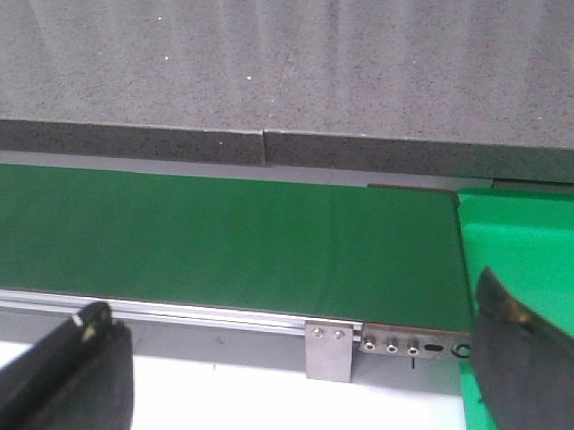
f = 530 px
The range from the camera to pixel 181,250 is 16.9 inches.
Relative to the camera, pixel 394,127 sits at a depth of 20.2 inches.
Judging by eye, pixel 120,148 is 21.6 inches from the camera.
Between pixel 447,290 and pixel 278,164, the one closer to the camera is pixel 447,290.
Measured from the camera, pixel 333,199 is 18.5 inches away.
The camera's distance to pixel 516,34 comes out to 26.7 inches.
